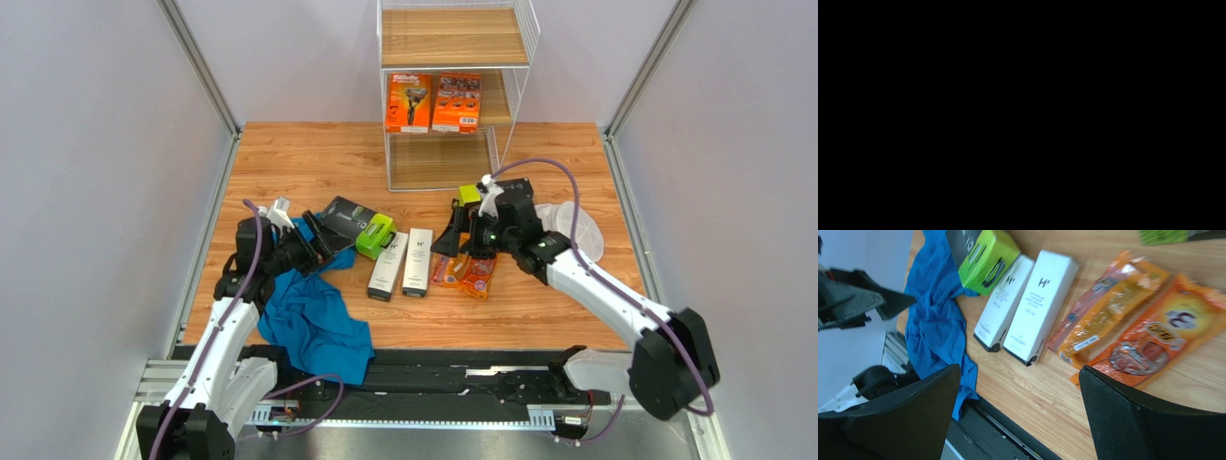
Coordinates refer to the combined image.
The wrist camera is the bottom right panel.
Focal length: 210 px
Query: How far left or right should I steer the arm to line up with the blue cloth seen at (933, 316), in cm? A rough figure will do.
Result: My estimate is 21 cm left.
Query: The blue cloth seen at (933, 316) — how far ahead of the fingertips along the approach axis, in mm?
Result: Something like 287 mm.
